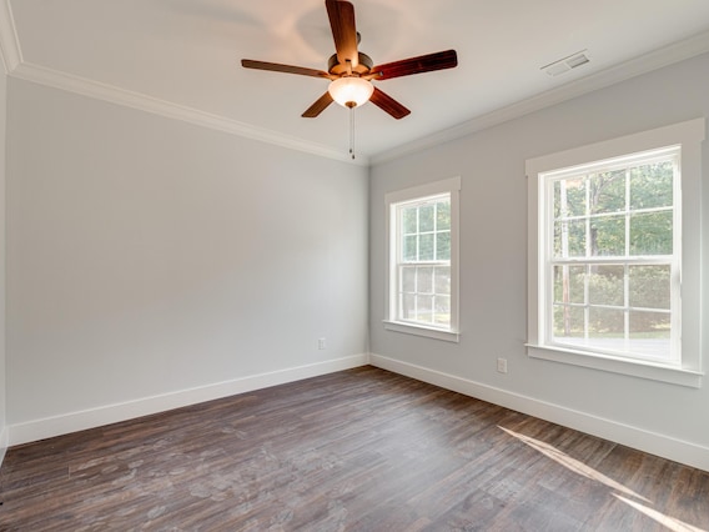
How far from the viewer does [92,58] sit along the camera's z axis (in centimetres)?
256

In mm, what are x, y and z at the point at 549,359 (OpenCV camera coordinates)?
(1632, 775, 2958)

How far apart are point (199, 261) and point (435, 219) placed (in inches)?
99.7

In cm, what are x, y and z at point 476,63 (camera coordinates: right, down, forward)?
(87, -144, 253)

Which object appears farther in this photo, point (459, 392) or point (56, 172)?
point (459, 392)

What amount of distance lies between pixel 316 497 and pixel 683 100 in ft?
11.1

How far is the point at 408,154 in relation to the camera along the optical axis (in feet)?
14.0

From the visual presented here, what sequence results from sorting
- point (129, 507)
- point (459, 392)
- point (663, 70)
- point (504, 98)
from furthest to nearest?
point (459, 392) > point (504, 98) > point (663, 70) > point (129, 507)

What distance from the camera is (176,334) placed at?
3.33 m

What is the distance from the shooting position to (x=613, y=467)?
7.45 ft

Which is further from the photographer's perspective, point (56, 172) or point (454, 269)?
point (454, 269)

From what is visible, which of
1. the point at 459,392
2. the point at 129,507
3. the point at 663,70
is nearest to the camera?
the point at 129,507

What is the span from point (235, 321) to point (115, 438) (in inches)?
52.2

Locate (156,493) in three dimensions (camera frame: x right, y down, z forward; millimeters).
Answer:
(-1125, 1297, 2076)

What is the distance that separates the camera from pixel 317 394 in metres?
3.66

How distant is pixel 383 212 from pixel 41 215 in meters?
3.30

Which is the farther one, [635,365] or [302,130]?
[302,130]

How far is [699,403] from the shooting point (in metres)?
2.23

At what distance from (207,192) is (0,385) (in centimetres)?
206

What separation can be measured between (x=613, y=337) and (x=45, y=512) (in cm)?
374

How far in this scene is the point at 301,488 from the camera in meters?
2.11

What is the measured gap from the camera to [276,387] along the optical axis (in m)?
3.85

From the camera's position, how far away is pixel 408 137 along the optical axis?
13.2 feet
